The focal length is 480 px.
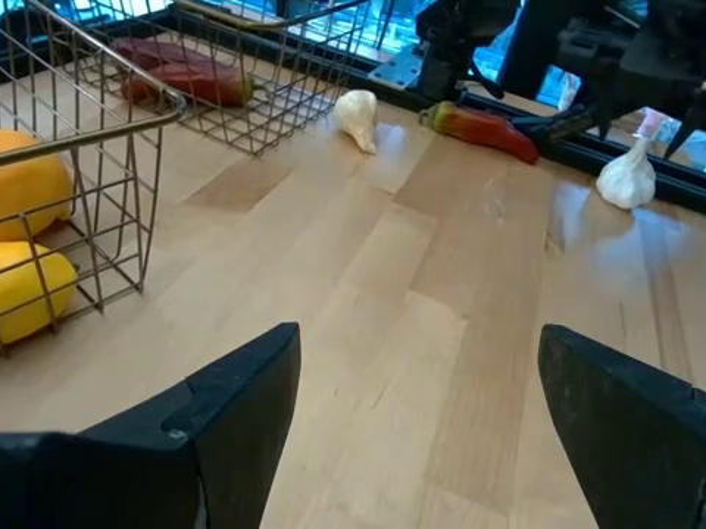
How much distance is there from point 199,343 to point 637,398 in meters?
0.259

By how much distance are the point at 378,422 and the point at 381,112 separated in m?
0.418

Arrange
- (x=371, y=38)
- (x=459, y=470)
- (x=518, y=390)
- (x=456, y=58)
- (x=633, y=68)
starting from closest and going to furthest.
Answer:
(x=459, y=470), (x=518, y=390), (x=633, y=68), (x=456, y=58), (x=371, y=38)

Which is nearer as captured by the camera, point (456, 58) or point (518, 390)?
point (518, 390)

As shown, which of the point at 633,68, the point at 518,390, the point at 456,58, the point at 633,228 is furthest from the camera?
the point at 456,58

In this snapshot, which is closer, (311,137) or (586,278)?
(586,278)

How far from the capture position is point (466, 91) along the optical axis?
60.4 centimetres

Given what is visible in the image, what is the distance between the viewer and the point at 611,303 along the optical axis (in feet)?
1.264

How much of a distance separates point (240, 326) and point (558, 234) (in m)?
0.311

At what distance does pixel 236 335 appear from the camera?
0.297 meters

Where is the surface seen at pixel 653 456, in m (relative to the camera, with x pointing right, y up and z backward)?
(0.044, -0.028, -0.067)

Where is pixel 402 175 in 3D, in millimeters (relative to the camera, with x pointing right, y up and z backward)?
(50, 89, -477)

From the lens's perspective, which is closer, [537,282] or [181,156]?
[537,282]

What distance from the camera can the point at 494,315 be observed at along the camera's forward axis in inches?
13.79

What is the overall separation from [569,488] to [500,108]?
471 millimetres

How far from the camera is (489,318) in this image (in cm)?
34.7

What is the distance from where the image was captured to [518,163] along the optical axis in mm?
546

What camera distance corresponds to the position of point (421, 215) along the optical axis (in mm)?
429

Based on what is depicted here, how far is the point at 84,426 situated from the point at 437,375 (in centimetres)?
19.8

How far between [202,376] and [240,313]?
0.236m

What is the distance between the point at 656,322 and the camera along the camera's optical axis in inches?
14.83

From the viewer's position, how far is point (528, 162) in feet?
1.796

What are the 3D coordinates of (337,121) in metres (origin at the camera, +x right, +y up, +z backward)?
(-0.016, 0.152, -0.507)
